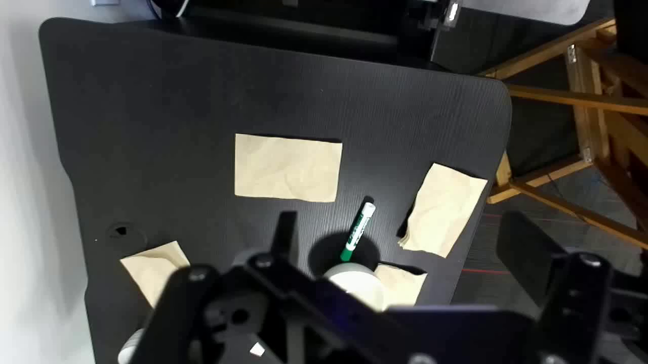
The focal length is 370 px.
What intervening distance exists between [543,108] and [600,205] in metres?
0.575

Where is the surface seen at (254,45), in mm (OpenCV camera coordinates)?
(-101, -192, 516)

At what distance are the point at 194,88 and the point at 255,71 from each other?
3.65 inches

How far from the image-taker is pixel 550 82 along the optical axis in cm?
144.8

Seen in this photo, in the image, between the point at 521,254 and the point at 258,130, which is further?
the point at 258,130

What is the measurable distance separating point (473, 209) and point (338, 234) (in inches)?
9.47

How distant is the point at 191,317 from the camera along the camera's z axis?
0.090 meters

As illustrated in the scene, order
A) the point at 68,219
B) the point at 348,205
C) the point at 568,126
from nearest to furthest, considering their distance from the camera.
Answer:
the point at 348,205, the point at 68,219, the point at 568,126

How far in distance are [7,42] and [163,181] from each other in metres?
0.328

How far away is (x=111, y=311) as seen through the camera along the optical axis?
0.701 metres

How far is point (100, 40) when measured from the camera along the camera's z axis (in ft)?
1.635

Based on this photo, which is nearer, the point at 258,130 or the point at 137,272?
the point at 258,130

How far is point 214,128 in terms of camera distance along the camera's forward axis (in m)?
0.560

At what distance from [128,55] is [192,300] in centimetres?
51.8

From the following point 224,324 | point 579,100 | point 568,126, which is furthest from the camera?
point 568,126

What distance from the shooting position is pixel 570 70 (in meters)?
1.360

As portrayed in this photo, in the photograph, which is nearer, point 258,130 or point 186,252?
point 258,130

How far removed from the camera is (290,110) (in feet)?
1.820

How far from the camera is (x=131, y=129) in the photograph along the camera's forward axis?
1.818 feet

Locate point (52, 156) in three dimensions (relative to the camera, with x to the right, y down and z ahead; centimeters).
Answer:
(-52.8, -5.1, 71.4)

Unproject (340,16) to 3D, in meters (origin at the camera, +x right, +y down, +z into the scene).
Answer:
(0.043, -0.523, 1.163)

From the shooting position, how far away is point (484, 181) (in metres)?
0.629

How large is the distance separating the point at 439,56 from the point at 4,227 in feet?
4.447
